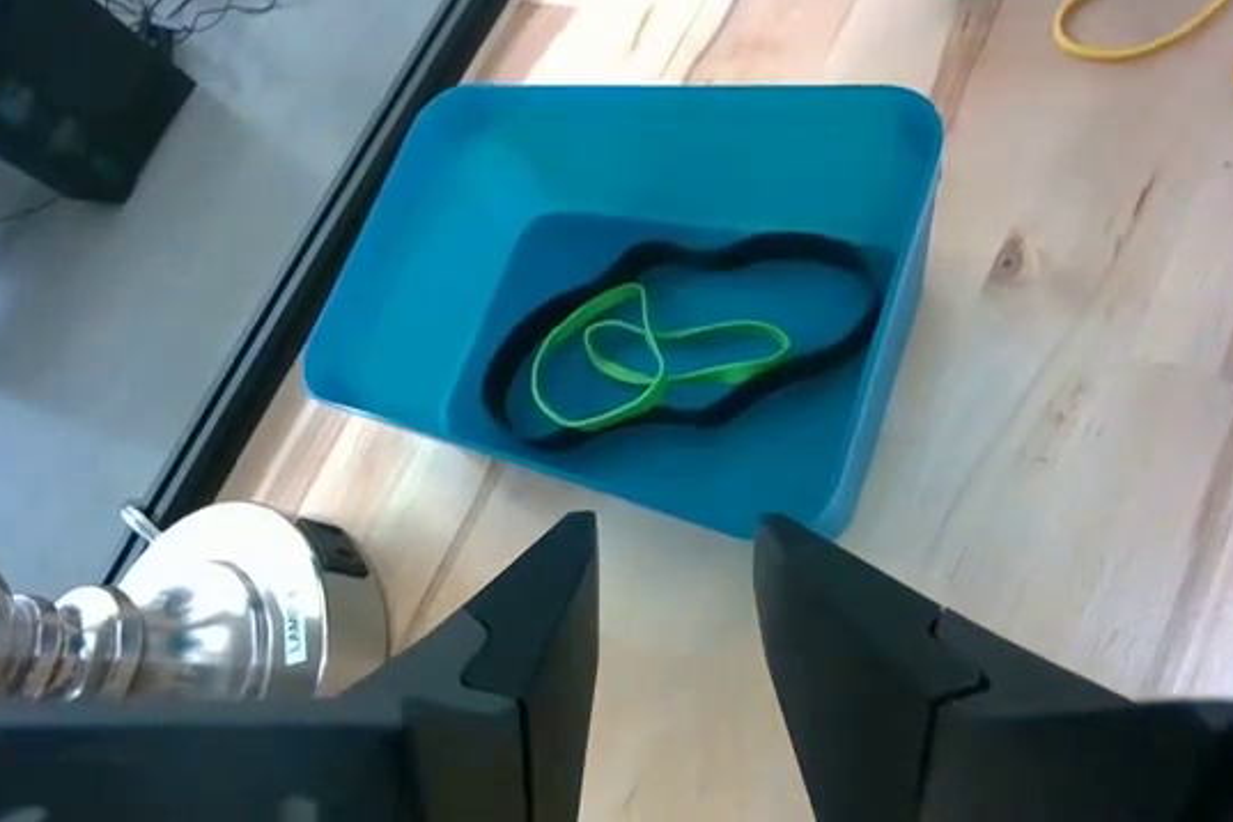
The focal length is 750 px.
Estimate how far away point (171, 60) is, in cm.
217.5
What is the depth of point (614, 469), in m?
0.26
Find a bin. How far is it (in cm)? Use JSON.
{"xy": [444, 249], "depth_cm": 29.3}
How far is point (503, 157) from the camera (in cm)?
29.4
